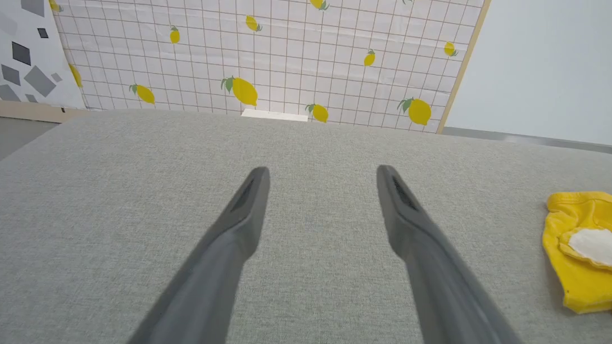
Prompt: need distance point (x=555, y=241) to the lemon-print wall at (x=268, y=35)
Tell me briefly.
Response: Around 31.1 inches.

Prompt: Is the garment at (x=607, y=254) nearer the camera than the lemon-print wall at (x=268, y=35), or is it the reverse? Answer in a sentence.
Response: The garment is closest.

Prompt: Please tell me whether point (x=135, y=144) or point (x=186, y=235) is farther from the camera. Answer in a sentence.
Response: Point (x=135, y=144) is further.

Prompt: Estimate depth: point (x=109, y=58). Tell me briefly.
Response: 33.2 inches from the camera.

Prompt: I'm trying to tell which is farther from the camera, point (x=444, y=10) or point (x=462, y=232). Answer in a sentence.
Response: Point (x=444, y=10) is the farther one.

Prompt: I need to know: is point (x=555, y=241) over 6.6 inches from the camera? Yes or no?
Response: yes

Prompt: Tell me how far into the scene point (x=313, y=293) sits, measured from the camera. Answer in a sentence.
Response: It's 7.5 inches away.

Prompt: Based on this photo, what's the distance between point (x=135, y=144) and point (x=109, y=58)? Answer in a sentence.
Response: The distance is about 29.3 inches.

